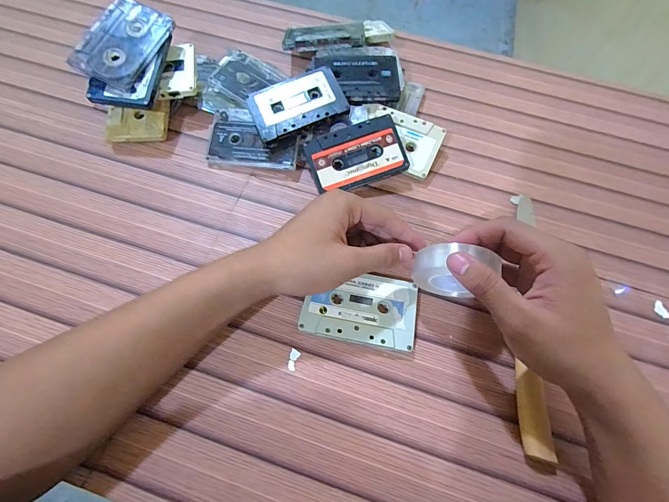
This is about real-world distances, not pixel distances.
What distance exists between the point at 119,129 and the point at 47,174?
0.087m

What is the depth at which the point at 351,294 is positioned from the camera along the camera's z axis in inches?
12.06

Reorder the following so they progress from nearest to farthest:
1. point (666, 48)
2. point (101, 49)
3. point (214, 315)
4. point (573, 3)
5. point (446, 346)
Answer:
point (214, 315) < point (446, 346) < point (101, 49) < point (666, 48) < point (573, 3)

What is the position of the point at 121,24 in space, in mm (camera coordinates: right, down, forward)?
(-224, -239, 353)

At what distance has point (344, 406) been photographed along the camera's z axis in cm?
27.3

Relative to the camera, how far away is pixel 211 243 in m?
0.333

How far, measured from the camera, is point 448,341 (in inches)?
11.85

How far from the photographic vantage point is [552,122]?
42.2cm

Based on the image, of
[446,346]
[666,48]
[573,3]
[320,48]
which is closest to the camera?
[446,346]

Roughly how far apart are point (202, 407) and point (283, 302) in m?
0.106

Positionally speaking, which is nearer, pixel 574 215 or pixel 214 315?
pixel 214 315

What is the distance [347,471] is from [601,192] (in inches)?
15.34

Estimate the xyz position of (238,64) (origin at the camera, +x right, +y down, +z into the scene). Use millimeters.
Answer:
(-116, -224, 403)

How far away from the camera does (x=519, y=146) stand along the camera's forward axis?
39.9cm

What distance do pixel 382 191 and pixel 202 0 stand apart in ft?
1.434

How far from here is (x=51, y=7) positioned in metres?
0.517

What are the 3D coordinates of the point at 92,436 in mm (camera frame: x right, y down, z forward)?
(-164, 126, 227)

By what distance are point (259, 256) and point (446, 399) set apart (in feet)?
0.636

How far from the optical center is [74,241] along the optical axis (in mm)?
329

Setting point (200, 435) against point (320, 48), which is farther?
point (320, 48)

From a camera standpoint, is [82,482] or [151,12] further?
[151,12]

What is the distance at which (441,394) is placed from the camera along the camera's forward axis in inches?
11.10

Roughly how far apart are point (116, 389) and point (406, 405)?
21.4 cm
